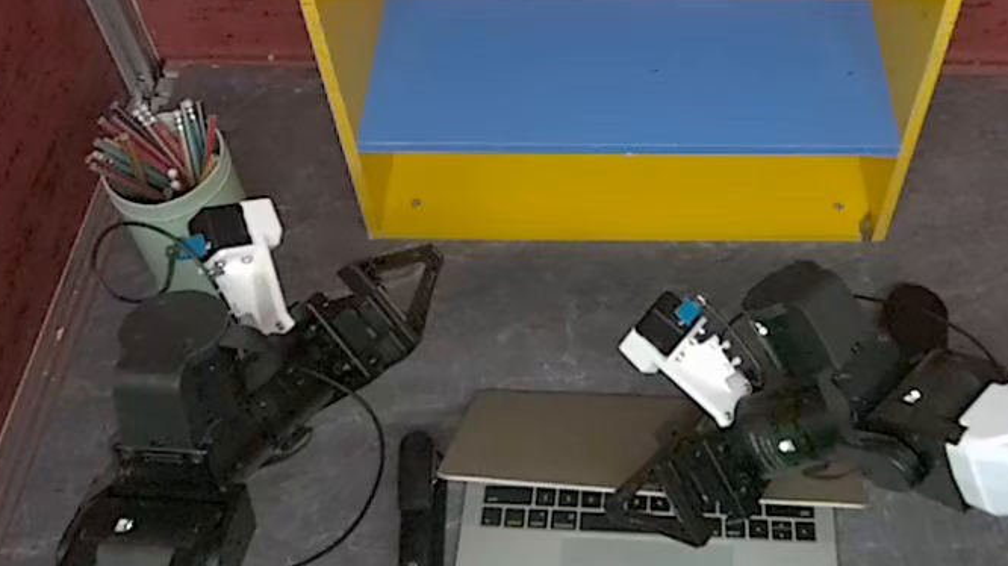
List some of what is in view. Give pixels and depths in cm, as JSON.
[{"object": "coloured pencils bundle", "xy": [158, 152], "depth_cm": 98.5}]
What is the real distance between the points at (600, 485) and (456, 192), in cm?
41.6
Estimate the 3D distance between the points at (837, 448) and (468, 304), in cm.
47.7
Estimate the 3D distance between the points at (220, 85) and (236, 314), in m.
0.609
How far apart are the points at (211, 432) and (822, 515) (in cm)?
51.6
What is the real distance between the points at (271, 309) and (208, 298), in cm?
7.8
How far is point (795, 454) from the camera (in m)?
0.707
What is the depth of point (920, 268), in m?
1.075
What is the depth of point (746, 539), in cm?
88.6
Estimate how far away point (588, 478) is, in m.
0.770
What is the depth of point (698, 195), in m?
1.105
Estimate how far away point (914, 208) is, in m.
1.121
